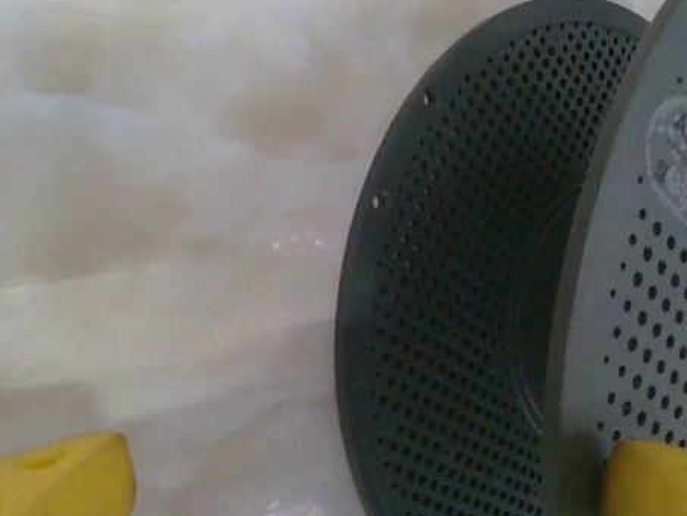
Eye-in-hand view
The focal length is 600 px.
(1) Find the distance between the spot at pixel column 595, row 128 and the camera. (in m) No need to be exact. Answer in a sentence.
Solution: The spot at pixel column 595, row 128 appears at a camera distance of 0.18 m.
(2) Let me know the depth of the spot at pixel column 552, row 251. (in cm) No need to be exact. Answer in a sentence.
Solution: Seen from the camera, the spot at pixel column 552, row 251 lies at a depth of 17 cm.
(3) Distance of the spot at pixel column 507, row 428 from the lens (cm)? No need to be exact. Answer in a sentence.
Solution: Looking through the camera, the spot at pixel column 507, row 428 is about 17 cm away.
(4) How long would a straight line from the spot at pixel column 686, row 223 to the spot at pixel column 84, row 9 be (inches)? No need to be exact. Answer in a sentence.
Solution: The spot at pixel column 686, row 223 and the spot at pixel column 84, row 9 are 4 in apart.
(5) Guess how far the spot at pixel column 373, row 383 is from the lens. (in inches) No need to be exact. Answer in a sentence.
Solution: The spot at pixel column 373, row 383 has a depth from the camera of 6 in.
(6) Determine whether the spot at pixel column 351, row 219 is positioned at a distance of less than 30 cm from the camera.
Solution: Yes.
